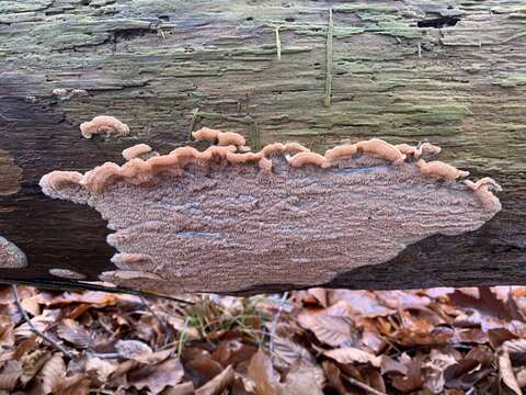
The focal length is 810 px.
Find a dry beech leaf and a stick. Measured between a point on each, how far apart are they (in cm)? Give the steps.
Dry beech leaf: at (353, 356), depth ≈ 83.5 cm
Stick: at (33, 327), depth ≈ 81.6 cm
Offset across the image ≈ 32.4 cm
Depth offset = 83.5 − 81.6 = 1.9 cm
Total distance = √(offset across the image² + depth offset²) = √(32.4² + 1.9²) = 32.5 cm
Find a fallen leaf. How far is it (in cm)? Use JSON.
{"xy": [331, 325], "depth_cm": 89.8}
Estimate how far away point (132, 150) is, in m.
0.55
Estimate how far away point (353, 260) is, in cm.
58.9
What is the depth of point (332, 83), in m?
0.56
